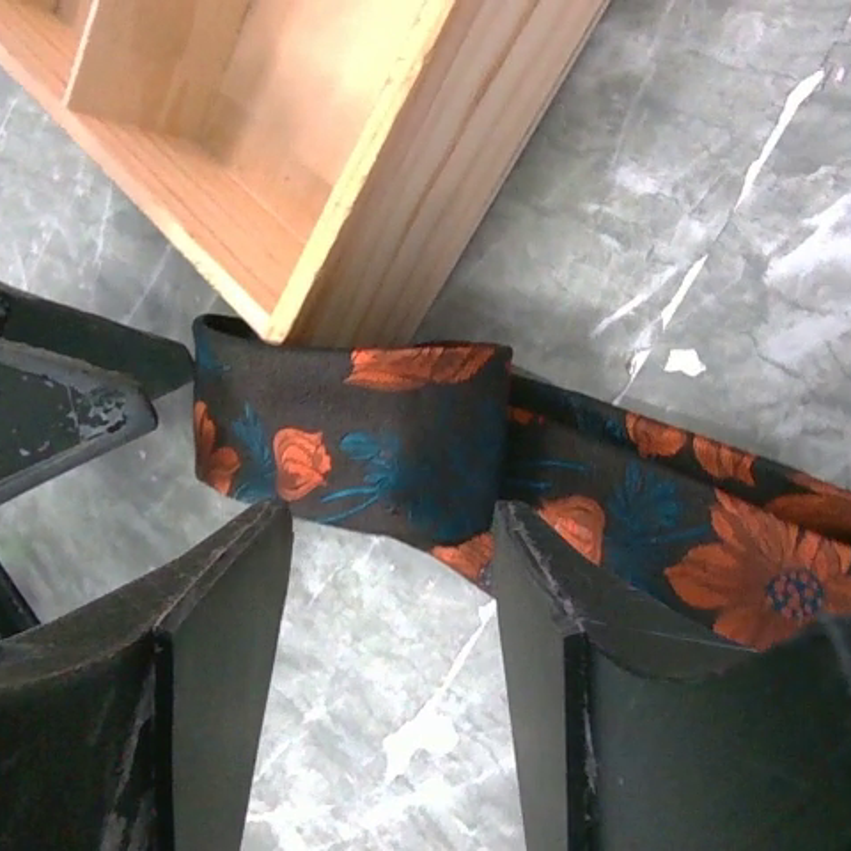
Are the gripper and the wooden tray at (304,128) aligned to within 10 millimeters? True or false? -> False
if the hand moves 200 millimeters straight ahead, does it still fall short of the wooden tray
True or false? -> False
